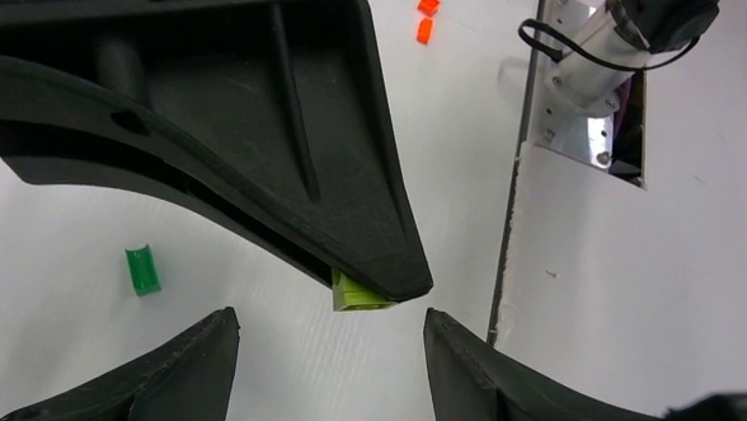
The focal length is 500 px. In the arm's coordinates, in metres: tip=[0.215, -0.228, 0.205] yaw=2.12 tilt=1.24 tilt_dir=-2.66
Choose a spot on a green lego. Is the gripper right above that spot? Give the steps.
Green lego: at (351, 298)
Where the gripper would land: (329, 323)
Gap right in the image ≈ 0.002 m
Gap up in the image ≈ 0.002 m
Image right, in the arm's axes = (cos(yaw), sin(yaw)) = (cos(2.12), sin(2.12)) = (-0.522, 0.853)
Image up, in the arm's axes = (-sin(yaw), cos(yaw)) = (-0.853, -0.522)
Move = gap right · image right + gap up · image up = 0.002 · (-0.522, 0.853) + 0.002 · (-0.853, -0.522) = (-0.003, 0.001) m
Goal = tip + move = (0.215, -0.228) + (-0.003, 0.001) = (0.212, -0.227) m
Distance to move = √((-0.003)² + 0.001²) = 0.003 m
Lined up (within 0.02 m)? 0.003 < 0.02, so yes
